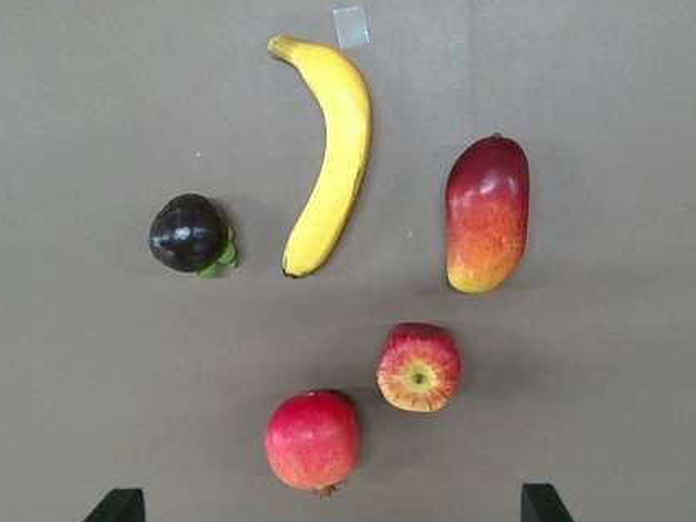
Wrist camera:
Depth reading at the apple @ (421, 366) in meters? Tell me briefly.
The camera is separated from the apple @ (421, 366) by 0.482 metres.

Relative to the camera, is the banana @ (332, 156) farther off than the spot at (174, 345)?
no

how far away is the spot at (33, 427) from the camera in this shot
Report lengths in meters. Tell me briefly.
The z-distance from the camera to the spot at (33, 427) is 0.604 metres.

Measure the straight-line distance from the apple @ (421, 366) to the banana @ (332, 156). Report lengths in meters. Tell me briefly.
Going straight from the apple @ (421, 366) to the banana @ (332, 156) covers 0.173 metres.

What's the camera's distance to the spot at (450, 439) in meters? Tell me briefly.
The camera sees the spot at (450, 439) at a depth of 0.553 metres.

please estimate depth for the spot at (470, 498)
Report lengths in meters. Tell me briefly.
In this image, the depth of the spot at (470, 498) is roughly 0.562 metres.

